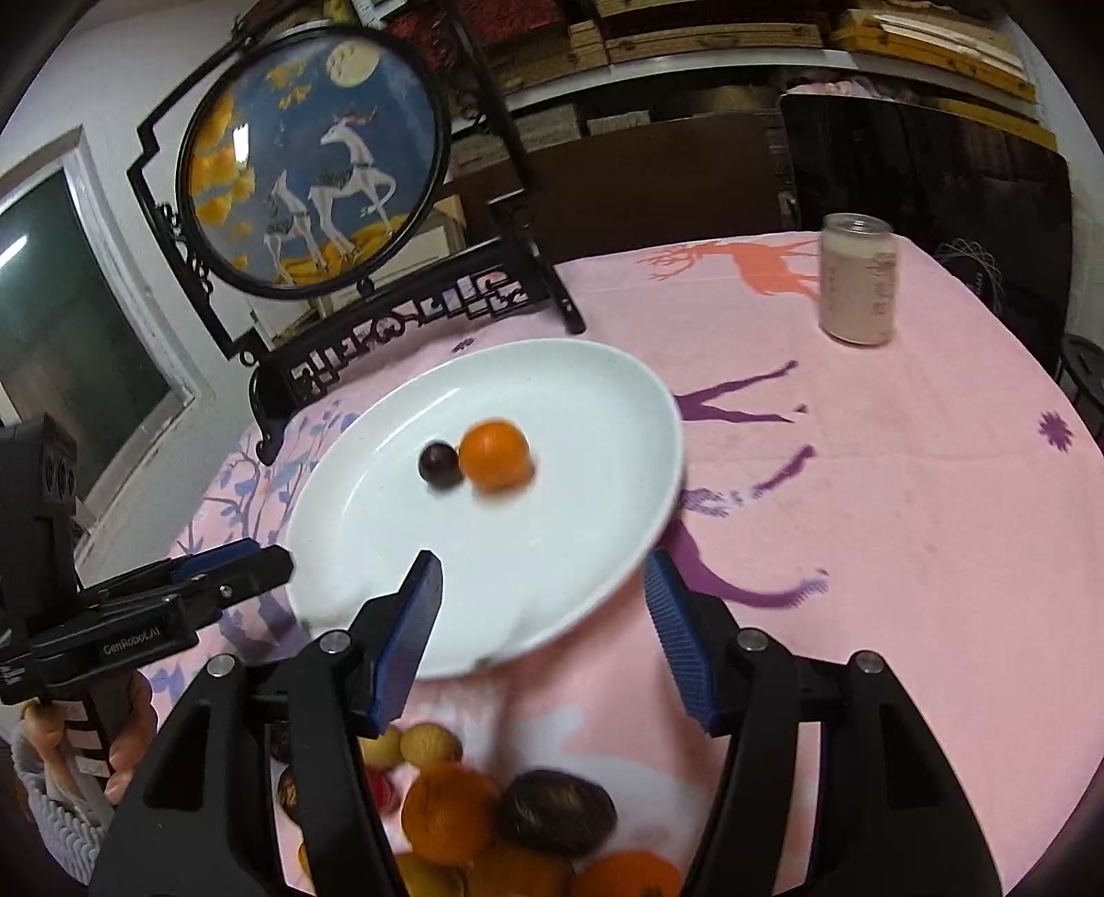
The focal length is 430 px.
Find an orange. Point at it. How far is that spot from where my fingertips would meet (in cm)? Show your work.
Where the fingertips would meet: at (550, 567), depth ≈ 12.9 cm
Orange: at (496, 459), depth ≈ 23.1 cm
Ahead = object depth - fingertip depth = 23.1 - 12.9 = 10.2 cm
Right of the fingertips ≈ -2.9 cm
Down from the fingertips ≈ -3.2 cm
Total distance = sqrt(ahead^2 + right^2 + down^2) = sqrt(10.2^2 + (-2.9)^2 + (-3.2)^2) = 11.1 cm
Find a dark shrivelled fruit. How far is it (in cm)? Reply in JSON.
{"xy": [553, 811], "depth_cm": 10.1}
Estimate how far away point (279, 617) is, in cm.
23.7
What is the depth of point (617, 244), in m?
1.00
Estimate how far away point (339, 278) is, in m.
0.38
